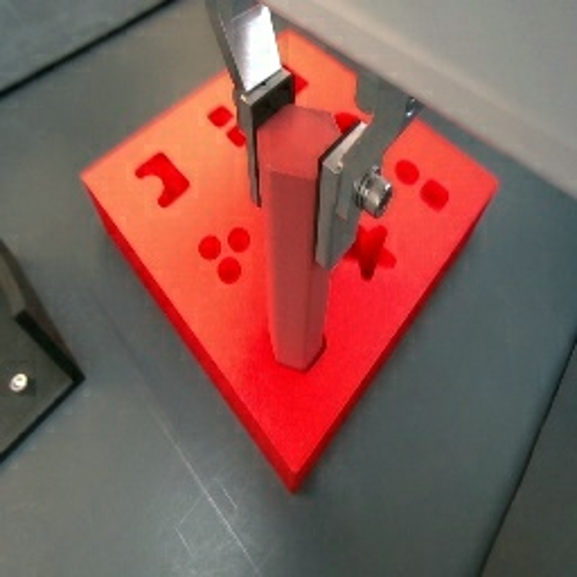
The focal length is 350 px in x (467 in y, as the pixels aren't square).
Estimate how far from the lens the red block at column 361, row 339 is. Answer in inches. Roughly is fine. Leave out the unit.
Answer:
8
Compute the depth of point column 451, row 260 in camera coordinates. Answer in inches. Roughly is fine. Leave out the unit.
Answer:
11
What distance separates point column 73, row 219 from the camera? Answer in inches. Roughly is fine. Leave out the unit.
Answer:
12
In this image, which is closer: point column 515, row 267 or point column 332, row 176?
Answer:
point column 332, row 176
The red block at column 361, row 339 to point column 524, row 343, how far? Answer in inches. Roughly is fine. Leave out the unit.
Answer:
6
